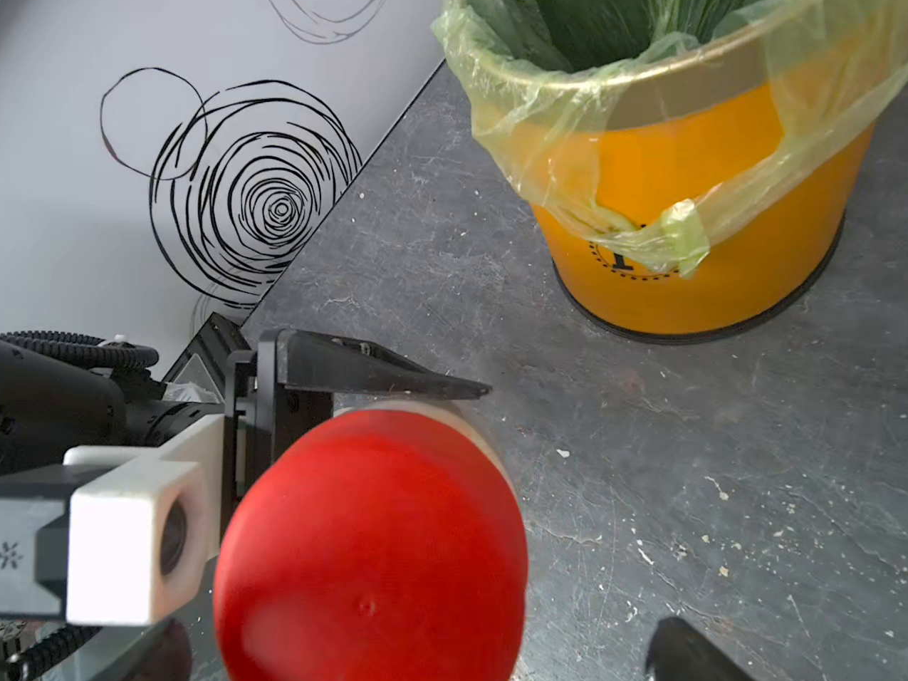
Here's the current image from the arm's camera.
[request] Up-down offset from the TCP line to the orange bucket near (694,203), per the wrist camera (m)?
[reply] 0.050 up
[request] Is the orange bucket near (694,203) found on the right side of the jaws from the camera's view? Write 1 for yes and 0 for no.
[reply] 1
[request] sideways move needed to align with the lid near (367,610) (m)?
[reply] 0.011 left
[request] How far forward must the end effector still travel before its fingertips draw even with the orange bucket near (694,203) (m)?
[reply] 0.188
